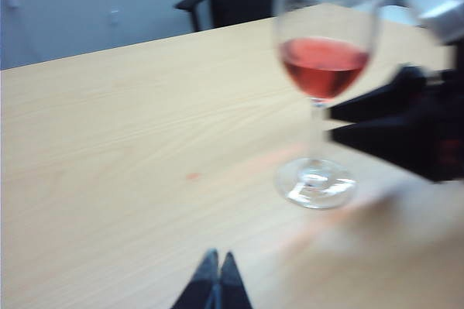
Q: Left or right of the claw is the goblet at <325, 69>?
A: Should be right.
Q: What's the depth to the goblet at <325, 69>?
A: That's 9 in.
